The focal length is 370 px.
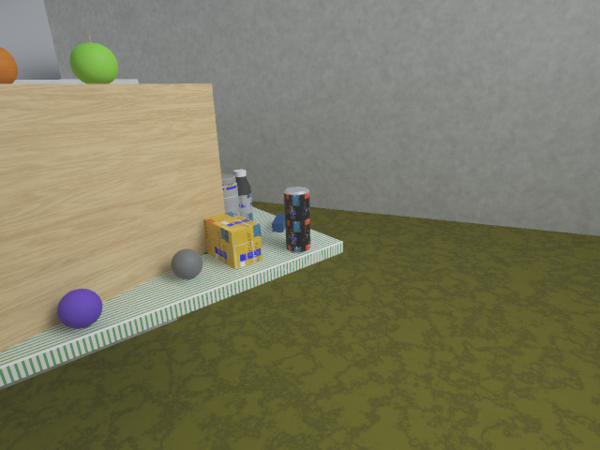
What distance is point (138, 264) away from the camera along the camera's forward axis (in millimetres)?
671

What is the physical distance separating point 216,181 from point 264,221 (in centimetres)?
22.8

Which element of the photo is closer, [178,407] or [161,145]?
[161,145]

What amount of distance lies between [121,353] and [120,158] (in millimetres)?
1550

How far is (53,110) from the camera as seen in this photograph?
1.701 feet

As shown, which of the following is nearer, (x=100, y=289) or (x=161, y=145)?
(x=100, y=289)

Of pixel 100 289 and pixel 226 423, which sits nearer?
pixel 100 289

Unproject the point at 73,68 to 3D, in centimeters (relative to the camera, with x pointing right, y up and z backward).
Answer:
(-37.3, 25.7, -61.6)

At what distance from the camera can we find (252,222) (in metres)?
0.746

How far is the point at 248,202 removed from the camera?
939mm

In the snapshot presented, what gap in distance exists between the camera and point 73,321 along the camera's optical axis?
531mm

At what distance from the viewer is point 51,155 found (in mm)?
524

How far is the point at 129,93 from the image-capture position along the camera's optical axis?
607 mm

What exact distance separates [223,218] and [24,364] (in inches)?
15.68

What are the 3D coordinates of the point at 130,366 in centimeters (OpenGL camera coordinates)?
(-79.3, -66.2, -175.5)

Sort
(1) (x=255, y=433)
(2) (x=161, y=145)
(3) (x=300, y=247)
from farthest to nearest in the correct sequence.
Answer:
(1) (x=255, y=433) > (3) (x=300, y=247) > (2) (x=161, y=145)

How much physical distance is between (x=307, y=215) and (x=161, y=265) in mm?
303

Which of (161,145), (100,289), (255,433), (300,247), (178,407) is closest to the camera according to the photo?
(100,289)

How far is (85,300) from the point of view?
0.539 metres

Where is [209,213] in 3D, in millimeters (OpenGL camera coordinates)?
(-193, 25, -800)

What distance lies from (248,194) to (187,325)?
1367 mm

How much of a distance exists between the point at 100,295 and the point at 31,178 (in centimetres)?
21.5

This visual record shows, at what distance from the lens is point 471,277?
2.470m
